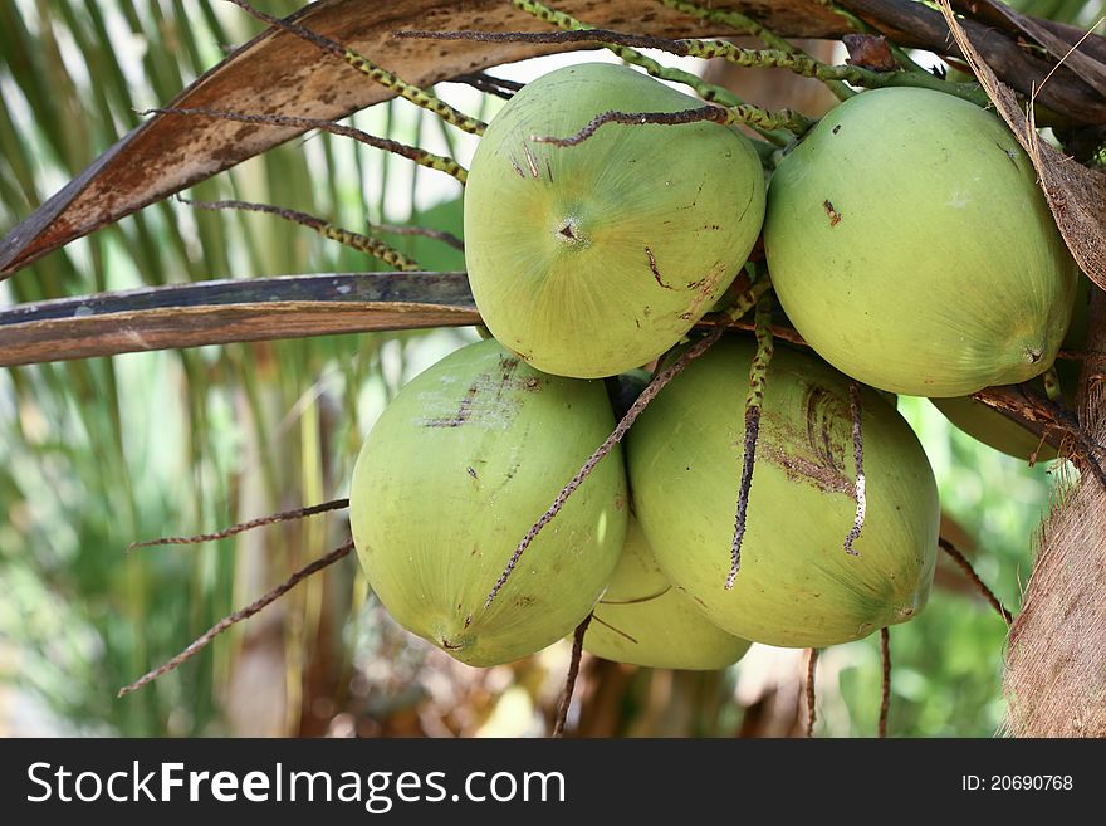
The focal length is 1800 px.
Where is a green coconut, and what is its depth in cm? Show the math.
Location: (488, 506)
Edges: (478, 664), (495, 342)
Apparent size = √((495 − 478)² + (664 − 342)²) = 322 px
Real size ≈ 20.8 cm
Distance from the camera = focal length × real size / apparent size = 1800 × 20.8 / 322 = 116.3 cm
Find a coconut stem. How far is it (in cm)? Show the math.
Location: (732, 55)
Edges: (405, 30), (983, 96)
Apparent size = √((983 − 405)² + (96 − 30)²) = 582 px
Real size ≈ 36.7 cm
Distance from the camera = focal length × real size / apparent size = 1800 × 36.7 / 582 = 113.5 cm
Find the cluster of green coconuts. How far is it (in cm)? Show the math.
Location: (622, 296)
Edges: (376, 592), (1024, 160)
Apparent size = √((1024 − 376)² + (592 − 160)²) = 779 px
Real size ≈ 49.1 cm
Distance from the camera = focal length × real size / apparent size = 1800 × 49.1 / 779 = 113.5 cm
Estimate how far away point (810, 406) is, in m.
1.176
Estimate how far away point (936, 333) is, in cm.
107.1
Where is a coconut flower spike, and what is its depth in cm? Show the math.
Location: (753, 425)
Edges: (730, 589), (768, 294)
Apparent size = √((768 − 730)² + (589 − 294)²) = 297 px
Real size ≈ 18.4 cm
Distance from the camera = focal length × real size / apparent size = 1800 × 18.4 / 297 = 111.5 cm
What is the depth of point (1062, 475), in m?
1.158
